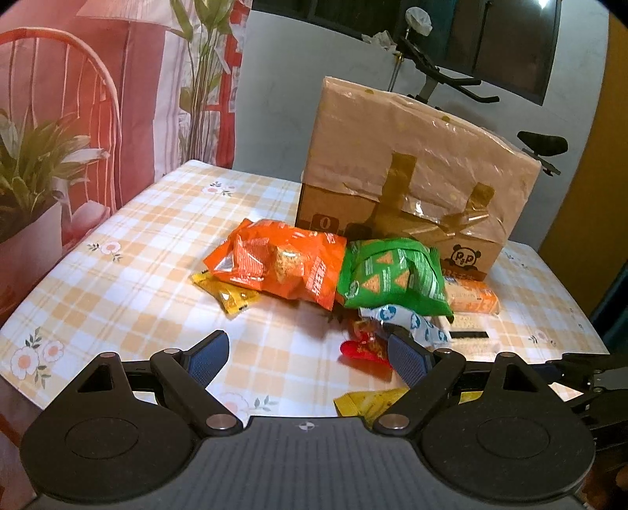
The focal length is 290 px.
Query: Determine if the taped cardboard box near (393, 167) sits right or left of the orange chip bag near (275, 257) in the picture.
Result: right
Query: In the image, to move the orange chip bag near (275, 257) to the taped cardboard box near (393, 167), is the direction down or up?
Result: up
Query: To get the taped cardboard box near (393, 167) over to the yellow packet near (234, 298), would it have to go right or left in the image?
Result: left
